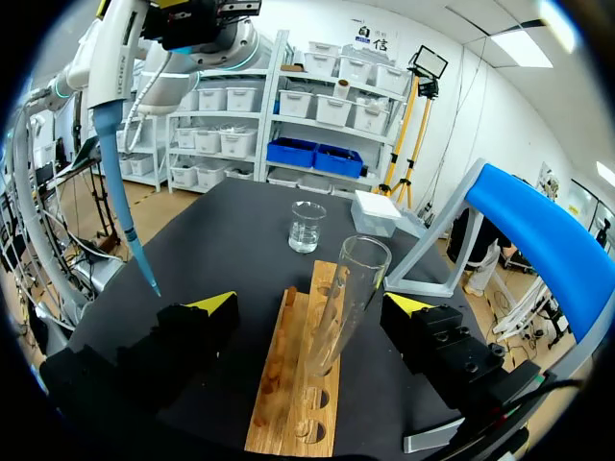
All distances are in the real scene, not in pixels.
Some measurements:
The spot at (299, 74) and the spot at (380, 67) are 2 feet apart.
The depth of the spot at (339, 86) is 4 feet.
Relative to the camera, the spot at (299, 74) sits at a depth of 4 feet.
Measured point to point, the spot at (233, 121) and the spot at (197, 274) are 7 feet apart.
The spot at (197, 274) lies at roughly 1 foot from the camera.
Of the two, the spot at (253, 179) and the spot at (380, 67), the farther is the spot at (253, 179).
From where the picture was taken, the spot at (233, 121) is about 7 feet away.
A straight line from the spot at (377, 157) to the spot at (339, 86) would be 3 feet long.
